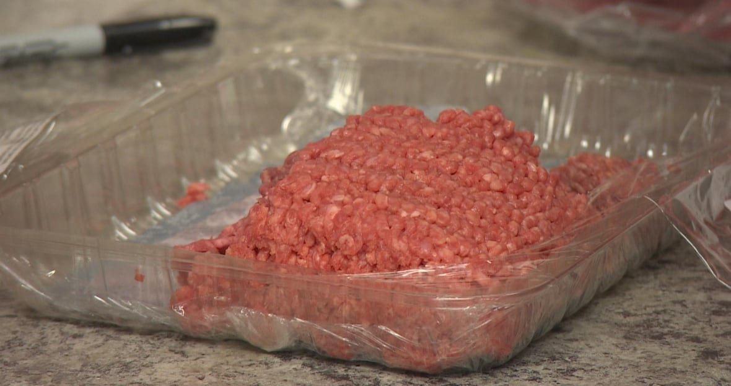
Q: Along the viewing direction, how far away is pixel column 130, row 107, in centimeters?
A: 59.6 centimeters
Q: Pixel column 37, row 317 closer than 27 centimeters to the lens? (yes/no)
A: No
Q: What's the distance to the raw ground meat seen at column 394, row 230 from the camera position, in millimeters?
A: 445 millimeters
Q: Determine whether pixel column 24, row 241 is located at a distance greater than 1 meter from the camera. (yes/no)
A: No
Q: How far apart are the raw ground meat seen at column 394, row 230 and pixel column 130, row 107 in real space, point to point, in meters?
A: 0.186 meters
